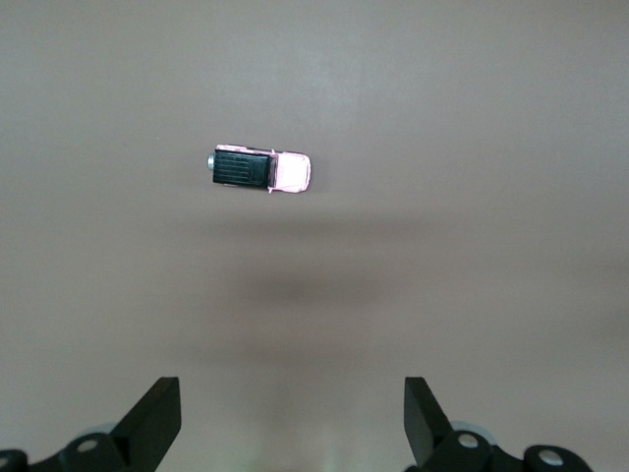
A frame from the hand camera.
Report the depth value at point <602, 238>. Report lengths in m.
Roughly 0.549 metres from the viewpoint.
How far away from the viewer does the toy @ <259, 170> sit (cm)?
Around 49.1 centimetres.
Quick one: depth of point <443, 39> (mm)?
Roughly 483 millimetres.
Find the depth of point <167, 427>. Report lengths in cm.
13.9 centimetres, roughly.
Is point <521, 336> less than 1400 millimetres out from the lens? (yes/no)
Yes.
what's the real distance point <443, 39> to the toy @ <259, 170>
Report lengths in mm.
Just about 288 millimetres.
